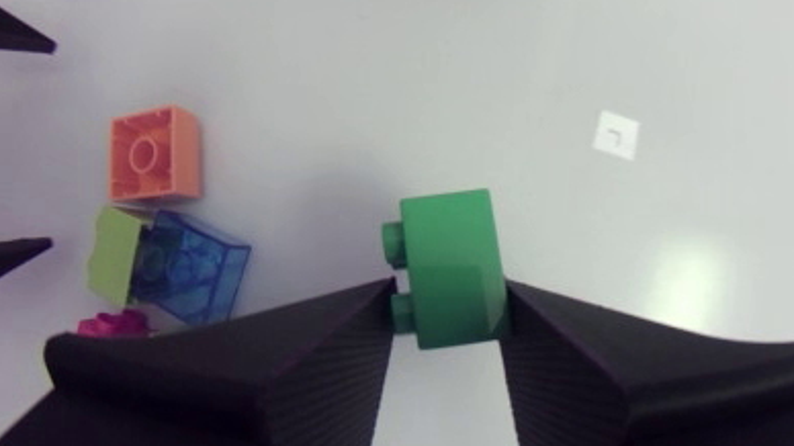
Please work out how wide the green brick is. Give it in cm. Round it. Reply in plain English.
About 2 cm across.
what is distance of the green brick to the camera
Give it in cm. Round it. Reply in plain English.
10 cm.
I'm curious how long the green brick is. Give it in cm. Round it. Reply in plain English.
around 3 cm
